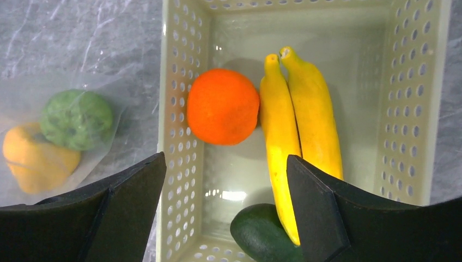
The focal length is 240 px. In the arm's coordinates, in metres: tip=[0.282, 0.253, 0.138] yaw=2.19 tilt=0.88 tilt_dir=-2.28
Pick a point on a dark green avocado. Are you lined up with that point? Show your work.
Dark green avocado: pixel (261, 235)
Where the gripper would land if lowered vertically: (261, 143)
Gap right in the picture ≈ 0.009 m
Gap up in the picture ≈ -0.082 m
Picture right, in the arm's axes = (cos(yaw), sin(yaw)) = (cos(2.19), sin(2.19)) = (-0.580, 0.814)
Picture up, in the arm's axes = (-sin(yaw), cos(yaw)) = (-0.814, -0.580)
Move = gap right × picture right + gap up × picture up = 0.009 × (-0.580, 0.814) + (-0.082) × (-0.814, -0.580) = (0.062, 0.055) m
Goal = tip + move = (0.282, 0.253) + (0.062, 0.055) = (0.344, 0.308) m
Distance to move = √(0.062² + 0.055²) = 0.083 m
Lined up (within 0.02 m)? 0.083 ≥ 0.02, so no
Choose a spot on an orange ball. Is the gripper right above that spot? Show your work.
Orange ball: pixel (222, 106)
Where the gripper would land if lowered vertically: (261, 143)
Gap right in the picture ≈ -0.023 m
Gap up in the picture ≈ 0.038 m
Picture right, in the arm's axes = (cos(yaw), sin(yaw)) = (cos(2.19), sin(2.19)) = (-0.580, 0.814)
Picture up, in the arm's axes = (-sin(yaw), cos(yaw)) = (-0.814, -0.580)
Move = gap right × picture right + gap up × picture up = -0.023 × (-0.580, 0.814) + 0.038 × (-0.814, -0.580) = (-0.018, -0.041) m
Goal = tip + move = (0.282, 0.253) + (-0.018, -0.041) = (0.264, 0.212) m
Distance to move = √((-0.018)² + (-0.041)²) = 0.045 m
Lined up (within 0.02 m)? 0.045 ≥ 0.02, so no
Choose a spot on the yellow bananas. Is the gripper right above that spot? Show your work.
Yellow bananas: pixel (299, 126)
Where the gripper would land if lowered vertically: (261, 143)
Gap right in the picture ≈ 0.043 m
Gap up in the picture ≈ 0.020 m
Picture right, in the arm's axes = (cos(yaw), sin(yaw)) = (cos(2.19), sin(2.19)) = (-0.580, 0.814)
Picture up, in the arm's axes = (-sin(yaw), cos(yaw)) = (-0.814, -0.580)
Move = gap right × picture right + gap up × picture up = 0.043 × (-0.580, 0.814) + 0.020 × (-0.814, -0.580) = (-0.041, 0.023) m
Goal = tip + move = (0.282, 0.253) + (-0.041, 0.023) = (0.241, 0.276) m
Distance to move = √((-0.041)² + 0.023²) = 0.047 m
Lined up (within 0.02 m)? 0.047 ≥ 0.02, so no
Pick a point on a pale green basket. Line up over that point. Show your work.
Pale green basket: pixel (180, 136)
Where the gripper would land if lowered vertically: (261, 143)
Gap right in the picture ≈ -0.070 m
Gap up in the picture ≈ 0.011 m
Picture right, in the arm's axes = (cos(yaw), sin(yaw)) = (cos(2.19), sin(2.19)) = (-0.580, 0.814)
Picture up, in the arm's axes = (-sin(yaw), cos(yaw)) = (-0.814, -0.580)
Move = gap right × picture right + gap up × picture up = -0.070 × (-0.580, 0.814) + 0.011 × (-0.814, -0.580) = (0.032, -0.063) m
Goal = tip + move = (0.282, 0.253) + (0.032, -0.063) = (0.314, 0.190) m
Distance to move = √(0.032² + (-0.063)²) = 0.071 m
Already lined up (within 0.02 m)? 0.071 ≥ 0.02, so no
